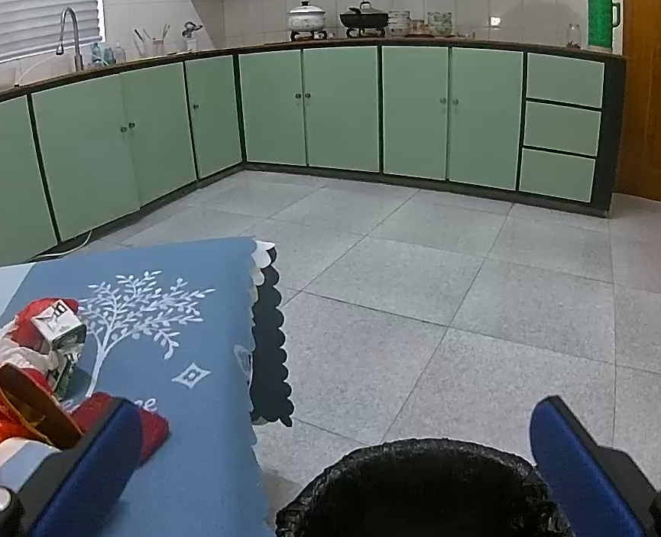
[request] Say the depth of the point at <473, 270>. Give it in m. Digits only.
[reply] 1.56
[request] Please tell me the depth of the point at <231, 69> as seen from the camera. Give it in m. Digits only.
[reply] 2.56
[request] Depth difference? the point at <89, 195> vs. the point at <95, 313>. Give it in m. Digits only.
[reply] 1.45
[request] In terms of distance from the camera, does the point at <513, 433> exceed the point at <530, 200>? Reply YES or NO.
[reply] NO
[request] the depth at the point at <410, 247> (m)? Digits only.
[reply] 1.75
